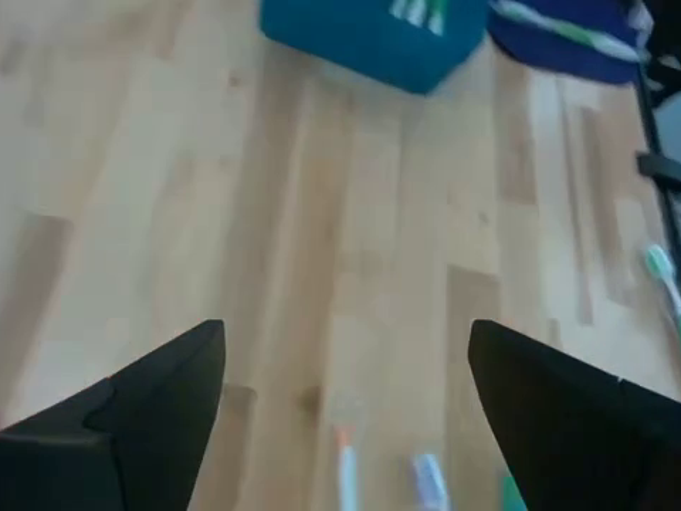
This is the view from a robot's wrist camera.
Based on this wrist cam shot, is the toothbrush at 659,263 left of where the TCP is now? No
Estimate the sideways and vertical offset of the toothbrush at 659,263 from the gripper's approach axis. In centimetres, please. It's 29.6 centimetres right and 8.5 centimetres down.
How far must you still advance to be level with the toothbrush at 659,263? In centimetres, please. The toothbrush at 659,263 is 28.4 centimetres ahead.
